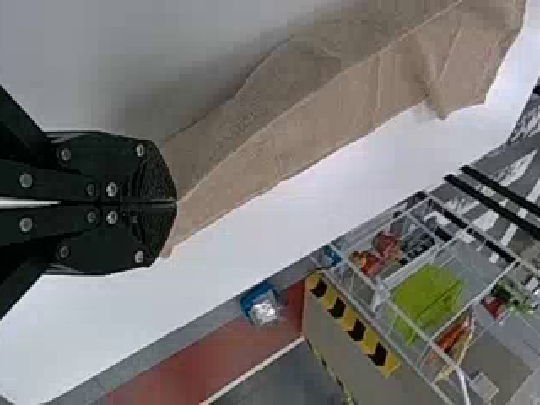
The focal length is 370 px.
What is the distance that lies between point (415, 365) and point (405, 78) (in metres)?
1.50

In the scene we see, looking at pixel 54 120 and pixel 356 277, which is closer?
pixel 54 120

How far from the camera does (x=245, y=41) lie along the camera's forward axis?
38.3 centimetres

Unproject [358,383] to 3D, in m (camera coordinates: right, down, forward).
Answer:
(0.608, 1.242, 2.460)

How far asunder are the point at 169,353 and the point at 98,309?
1819mm

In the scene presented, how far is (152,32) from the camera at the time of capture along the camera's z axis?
0.33 meters

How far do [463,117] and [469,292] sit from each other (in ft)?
5.77

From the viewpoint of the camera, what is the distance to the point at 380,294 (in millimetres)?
1622

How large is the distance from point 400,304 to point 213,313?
1.08 metres

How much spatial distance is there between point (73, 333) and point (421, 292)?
150.5 cm

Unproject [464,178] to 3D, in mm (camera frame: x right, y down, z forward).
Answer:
(1785, -224, 3211)

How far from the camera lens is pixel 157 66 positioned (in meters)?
0.35

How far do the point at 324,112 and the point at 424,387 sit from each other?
1.94 metres

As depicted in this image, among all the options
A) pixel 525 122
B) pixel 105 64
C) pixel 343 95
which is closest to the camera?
pixel 105 64

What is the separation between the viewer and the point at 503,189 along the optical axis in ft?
6.73

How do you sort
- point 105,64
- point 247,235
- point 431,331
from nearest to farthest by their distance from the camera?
point 105,64 → point 247,235 → point 431,331

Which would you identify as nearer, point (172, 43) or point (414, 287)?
point (172, 43)

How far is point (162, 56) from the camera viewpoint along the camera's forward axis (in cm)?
34.7

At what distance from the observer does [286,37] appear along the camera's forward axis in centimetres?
40.8

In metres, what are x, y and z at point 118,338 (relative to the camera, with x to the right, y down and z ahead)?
(-0.212, 0.192, 0.534)

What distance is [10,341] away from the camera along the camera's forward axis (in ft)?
1.43

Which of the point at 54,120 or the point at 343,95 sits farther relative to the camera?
the point at 343,95

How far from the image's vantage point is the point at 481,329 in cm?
221.0
